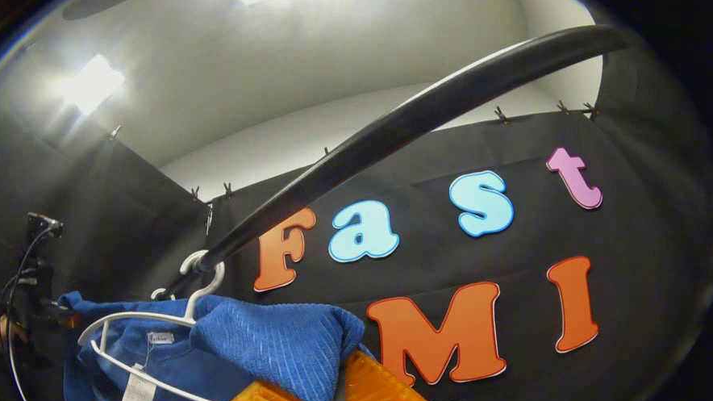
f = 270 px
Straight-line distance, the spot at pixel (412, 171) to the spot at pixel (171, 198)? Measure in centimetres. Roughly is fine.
I get 108 cm.

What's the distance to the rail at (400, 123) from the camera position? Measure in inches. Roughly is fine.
It's 4 in away.

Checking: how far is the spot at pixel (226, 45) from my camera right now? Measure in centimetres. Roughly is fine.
Its depth is about 154 cm.

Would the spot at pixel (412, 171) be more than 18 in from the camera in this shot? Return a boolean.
True

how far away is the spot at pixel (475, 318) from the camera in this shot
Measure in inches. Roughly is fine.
Roughly 22 in.

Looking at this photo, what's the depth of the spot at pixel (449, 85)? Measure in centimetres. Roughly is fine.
I'd estimate 9 cm.

